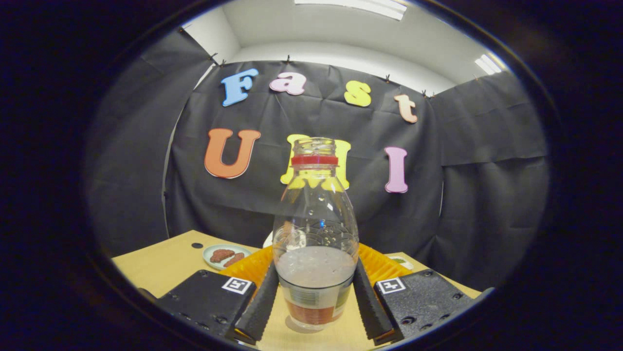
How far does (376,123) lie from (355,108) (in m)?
0.166

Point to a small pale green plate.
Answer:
(209, 255)

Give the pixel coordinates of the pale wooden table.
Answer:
(160, 268)

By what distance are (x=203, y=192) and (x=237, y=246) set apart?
39.3 centimetres

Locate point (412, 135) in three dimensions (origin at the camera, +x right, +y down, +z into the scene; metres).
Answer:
(0.629, -0.346, 0.865)

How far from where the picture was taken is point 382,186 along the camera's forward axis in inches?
31.41

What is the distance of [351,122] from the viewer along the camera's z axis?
2.782 ft

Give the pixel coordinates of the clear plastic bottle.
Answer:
[315,234]

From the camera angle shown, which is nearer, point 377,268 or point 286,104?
point 377,268

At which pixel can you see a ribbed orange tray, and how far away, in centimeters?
(384, 265), 9.0 centimeters

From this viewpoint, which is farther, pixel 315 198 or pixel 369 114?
pixel 369 114

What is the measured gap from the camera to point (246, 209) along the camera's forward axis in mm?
719

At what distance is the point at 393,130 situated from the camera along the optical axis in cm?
86.5

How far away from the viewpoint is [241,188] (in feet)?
2.386

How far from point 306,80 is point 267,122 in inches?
17.43

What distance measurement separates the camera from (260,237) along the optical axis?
28.08 inches

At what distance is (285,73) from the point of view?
83.4 centimetres

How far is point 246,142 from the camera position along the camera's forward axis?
76.0cm

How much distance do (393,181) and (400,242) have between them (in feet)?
1.408

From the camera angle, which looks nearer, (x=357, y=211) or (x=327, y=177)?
(x=327, y=177)

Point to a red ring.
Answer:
[314,160]

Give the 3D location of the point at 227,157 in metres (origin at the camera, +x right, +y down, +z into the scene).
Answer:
(-0.465, -0.146, 0.739)
